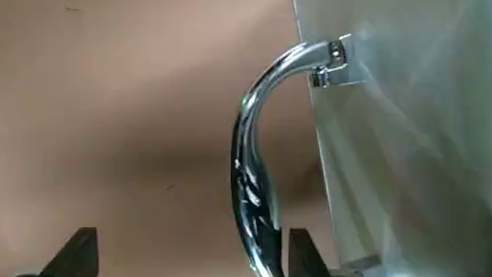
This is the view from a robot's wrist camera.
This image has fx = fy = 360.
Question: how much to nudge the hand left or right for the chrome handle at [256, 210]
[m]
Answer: 0.026 right

